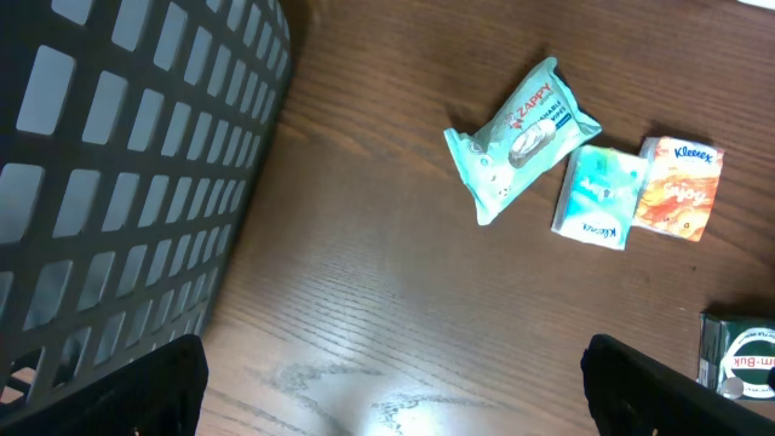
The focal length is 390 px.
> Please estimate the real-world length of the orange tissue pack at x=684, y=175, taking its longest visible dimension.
0.071 metres
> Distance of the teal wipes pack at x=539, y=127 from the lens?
0.296 metres
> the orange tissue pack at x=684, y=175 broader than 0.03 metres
yes
